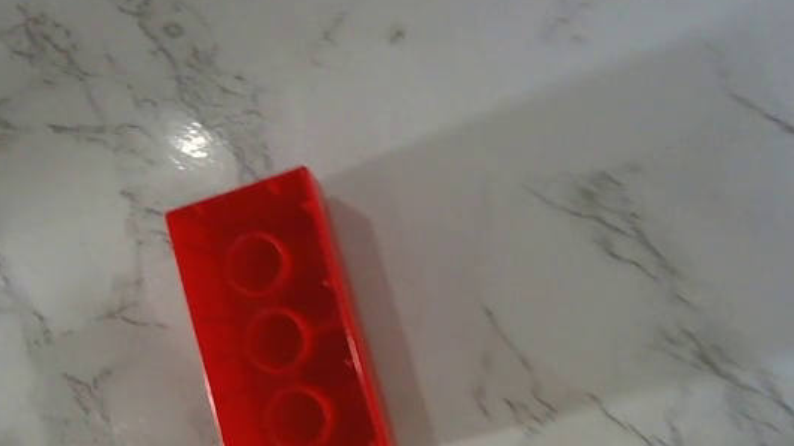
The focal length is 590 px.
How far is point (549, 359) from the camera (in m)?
0.127
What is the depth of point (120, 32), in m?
0.154
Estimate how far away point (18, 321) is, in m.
0.151
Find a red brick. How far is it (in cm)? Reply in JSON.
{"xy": [281, 341], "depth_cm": 11.8}
